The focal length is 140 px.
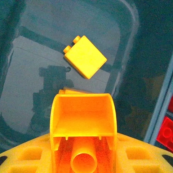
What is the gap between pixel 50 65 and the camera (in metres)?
0.167

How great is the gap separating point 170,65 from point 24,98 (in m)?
0.155

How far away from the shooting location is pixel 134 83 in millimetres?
165

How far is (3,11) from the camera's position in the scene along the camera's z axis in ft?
0.417

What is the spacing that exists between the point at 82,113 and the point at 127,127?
8.3cm

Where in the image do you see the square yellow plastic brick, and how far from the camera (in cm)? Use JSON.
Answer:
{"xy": [85, 57], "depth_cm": 15.7}

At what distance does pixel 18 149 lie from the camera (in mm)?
68

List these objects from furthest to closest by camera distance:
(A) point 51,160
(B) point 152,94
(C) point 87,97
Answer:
(B) point 152,94 > (C) point 87,97 > (A) point 51,160

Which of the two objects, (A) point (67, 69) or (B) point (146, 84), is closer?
(B) point (146, 84)

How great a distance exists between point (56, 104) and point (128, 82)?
0.124 metres

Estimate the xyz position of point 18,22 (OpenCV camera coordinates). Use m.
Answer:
(-0.074, -0.070, 0.152)

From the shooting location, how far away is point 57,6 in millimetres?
163

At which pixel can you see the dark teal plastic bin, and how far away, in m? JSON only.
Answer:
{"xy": [20, 79], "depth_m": 0.161}

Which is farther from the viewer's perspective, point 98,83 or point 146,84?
point 98,83

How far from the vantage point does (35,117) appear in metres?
0.168

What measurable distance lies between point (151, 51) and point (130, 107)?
6.6cm

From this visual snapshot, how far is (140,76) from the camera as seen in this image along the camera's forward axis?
160 mm

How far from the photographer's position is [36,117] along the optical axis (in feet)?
0.551

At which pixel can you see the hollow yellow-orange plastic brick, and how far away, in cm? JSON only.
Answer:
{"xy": [83, 115], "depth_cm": 9.0}

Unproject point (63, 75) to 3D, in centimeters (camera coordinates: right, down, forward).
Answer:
(-2.8, -1.3, 17.1)
